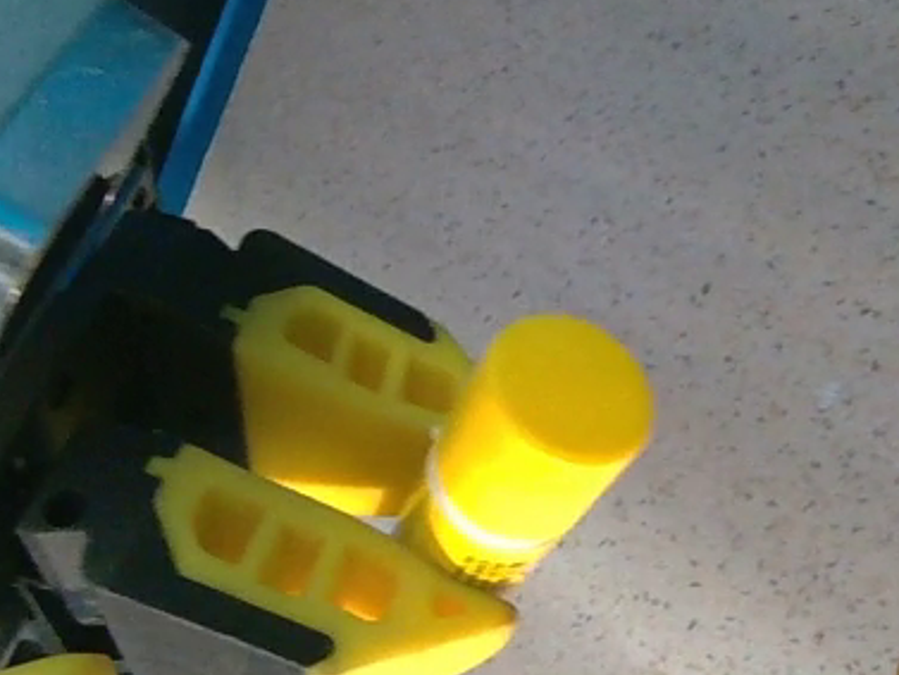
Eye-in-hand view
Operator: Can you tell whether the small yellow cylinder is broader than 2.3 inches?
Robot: no
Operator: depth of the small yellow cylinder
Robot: around 4.9 inches
